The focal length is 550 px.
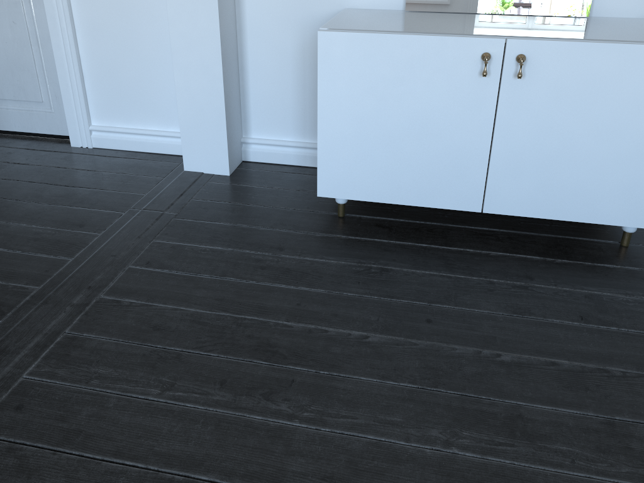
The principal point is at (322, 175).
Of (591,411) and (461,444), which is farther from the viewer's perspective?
(591,411)

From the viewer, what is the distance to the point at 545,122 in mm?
1799

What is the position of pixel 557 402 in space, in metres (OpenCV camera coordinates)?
(0.57, 0.55, 1.34)

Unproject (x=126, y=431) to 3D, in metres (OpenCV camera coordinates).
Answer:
(-0.44, 0.58, 1.25)

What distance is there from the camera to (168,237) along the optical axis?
204cm

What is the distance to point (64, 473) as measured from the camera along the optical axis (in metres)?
1.16

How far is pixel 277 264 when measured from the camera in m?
1.88

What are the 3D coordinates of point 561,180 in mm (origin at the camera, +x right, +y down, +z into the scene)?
(806, 16, 1866)

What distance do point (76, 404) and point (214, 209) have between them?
3.32 feet

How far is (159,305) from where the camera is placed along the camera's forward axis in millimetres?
1669

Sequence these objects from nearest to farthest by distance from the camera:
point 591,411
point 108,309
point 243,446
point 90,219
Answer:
point 243,446 → point 591,411 → point 108,309 → point 90,219

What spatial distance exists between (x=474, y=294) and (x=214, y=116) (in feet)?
4.40

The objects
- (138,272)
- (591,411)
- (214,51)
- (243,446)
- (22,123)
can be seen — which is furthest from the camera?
(22,123)

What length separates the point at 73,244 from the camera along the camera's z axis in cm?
199

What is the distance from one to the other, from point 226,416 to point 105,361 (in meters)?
0.39

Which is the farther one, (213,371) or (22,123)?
(22,123)

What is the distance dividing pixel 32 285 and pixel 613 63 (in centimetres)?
194

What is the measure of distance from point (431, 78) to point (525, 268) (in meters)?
0.71

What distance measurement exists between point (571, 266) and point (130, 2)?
213cm

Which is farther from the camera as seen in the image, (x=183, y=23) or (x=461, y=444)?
(x=183, y=23)

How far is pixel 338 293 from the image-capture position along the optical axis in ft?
5.69

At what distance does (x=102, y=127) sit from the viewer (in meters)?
2.79

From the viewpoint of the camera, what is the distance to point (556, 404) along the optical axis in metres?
1.33
